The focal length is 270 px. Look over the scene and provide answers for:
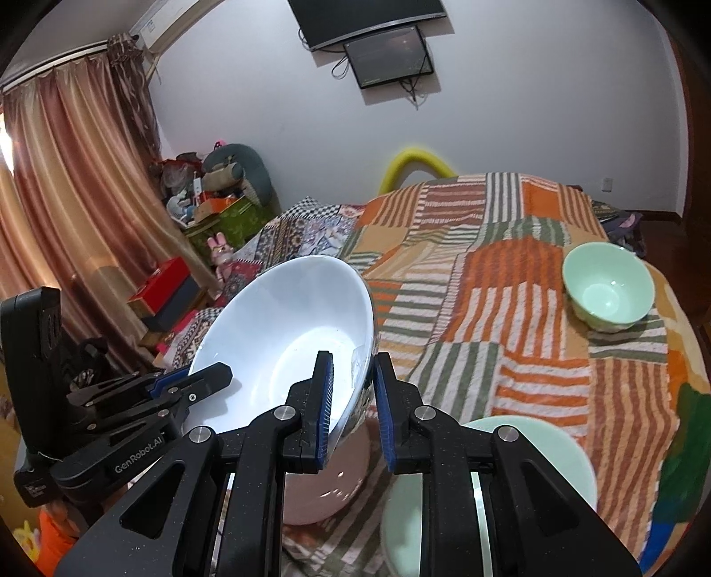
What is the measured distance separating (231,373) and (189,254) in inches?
66.17

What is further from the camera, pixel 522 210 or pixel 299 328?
pixel 522 210

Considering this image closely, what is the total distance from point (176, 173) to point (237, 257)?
1.17 metres

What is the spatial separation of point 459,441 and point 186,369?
0.18 metres

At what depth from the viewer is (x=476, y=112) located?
107.5cm

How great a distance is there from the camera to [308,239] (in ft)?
3.13

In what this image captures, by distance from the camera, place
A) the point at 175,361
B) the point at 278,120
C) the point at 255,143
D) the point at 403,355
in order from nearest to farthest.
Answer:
the point at 403,355 < the point at 175,361 < the point at 278,120 < the point at 255,143

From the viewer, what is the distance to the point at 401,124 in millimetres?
1248

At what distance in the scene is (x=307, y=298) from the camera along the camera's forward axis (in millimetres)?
176

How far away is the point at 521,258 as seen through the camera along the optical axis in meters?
0.35

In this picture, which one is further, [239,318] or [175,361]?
[175,361]

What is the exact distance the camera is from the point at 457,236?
578 mm

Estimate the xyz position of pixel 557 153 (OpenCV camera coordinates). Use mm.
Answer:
(1167, -792, 1044)

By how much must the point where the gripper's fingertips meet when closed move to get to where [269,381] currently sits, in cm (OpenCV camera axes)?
(-5.6, 2.3, 5.0)

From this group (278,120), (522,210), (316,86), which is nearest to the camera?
(522,210)

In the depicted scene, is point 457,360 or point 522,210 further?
point 522,210

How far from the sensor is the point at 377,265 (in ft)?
1.86

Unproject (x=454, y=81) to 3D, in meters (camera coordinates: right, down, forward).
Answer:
(0.541, -1.082, 0.997)

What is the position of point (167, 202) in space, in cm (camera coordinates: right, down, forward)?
(-129.4, -66.8, 158.1)

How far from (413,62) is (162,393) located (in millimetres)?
1484

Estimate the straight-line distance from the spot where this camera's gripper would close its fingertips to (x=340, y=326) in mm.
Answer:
35

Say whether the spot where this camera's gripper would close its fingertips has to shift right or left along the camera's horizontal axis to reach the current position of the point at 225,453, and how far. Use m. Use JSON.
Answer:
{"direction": "left", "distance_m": 0.035}

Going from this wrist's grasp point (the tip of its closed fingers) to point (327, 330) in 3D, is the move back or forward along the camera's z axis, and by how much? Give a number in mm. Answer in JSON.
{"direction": "forward", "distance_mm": 38}

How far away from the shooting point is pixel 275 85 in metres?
1.22

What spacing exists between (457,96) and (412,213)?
92.9cm

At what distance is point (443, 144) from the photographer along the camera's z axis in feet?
4.12

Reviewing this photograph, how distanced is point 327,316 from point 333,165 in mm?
1563
